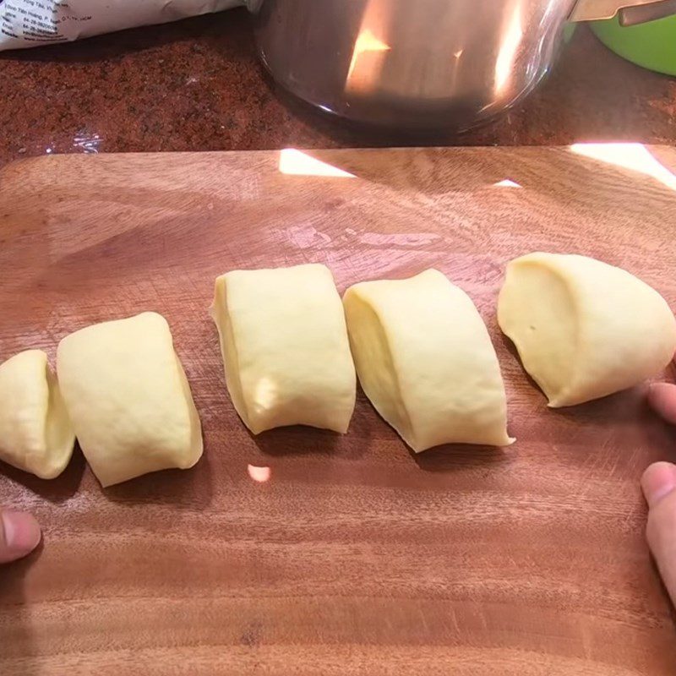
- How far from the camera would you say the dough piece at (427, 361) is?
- The camera is 43.2 cm from the dough piece at (427, 361).
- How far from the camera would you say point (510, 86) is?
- The camera is 49.4 cm from point (510, 86).
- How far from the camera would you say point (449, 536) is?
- The camera is 43.2 cm from point (449, 536).
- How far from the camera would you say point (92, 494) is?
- The camera is 43.2 cm from point (92, 494).
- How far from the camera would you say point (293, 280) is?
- The camera is 44.5 cm from point (293, 280).
